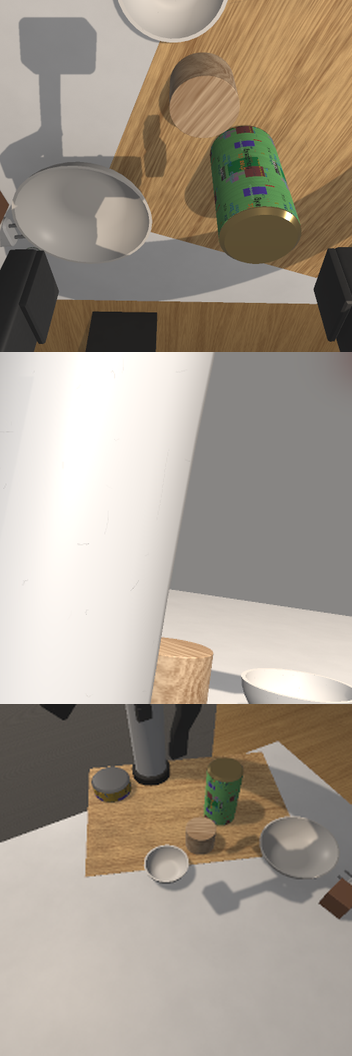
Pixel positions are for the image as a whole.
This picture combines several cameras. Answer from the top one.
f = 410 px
Input: How much distance separates the camera from the bowl at pixel (82,212), in inches? No need to be exact. Tell me briefly.
Output: Close to 18 inches.
Input: For this image, determine the depth of the cylinder at pixel (203,95). Answer in inches. No need to be exact. Tell me briefly.
Output: 13 inches from the camera.
Input: The plug at pixel (4,234) — depth, in inches? No need to be exact. Tell me briefly.
Output: Around 18 inches.
Input: Camera-to-point at (148,316) range, in inches? No need to be exact. Tell me briefly.
Output: It's about 67 inches away.
Input: Distance from the can at pixel (252,197) to the cylinder at pixel (203,95), in inches? No need to be exact. Tell me briefly.
Output: ~4 inches
